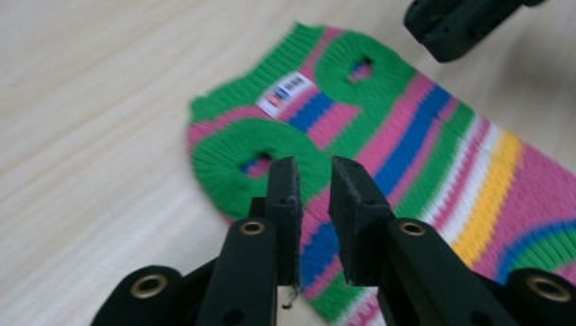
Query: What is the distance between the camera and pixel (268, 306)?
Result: Somewhere near 5.0 cm.
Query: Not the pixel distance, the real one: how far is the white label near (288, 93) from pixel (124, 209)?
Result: That's roughly 11.3 cm.
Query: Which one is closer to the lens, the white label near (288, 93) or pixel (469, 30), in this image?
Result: Pixel (469, 30), it seems.
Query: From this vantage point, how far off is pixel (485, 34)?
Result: I'd say 14.6 cm.
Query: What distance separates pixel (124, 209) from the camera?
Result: It's about 14.8 cm away.
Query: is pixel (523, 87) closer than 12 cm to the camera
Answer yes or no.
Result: No.
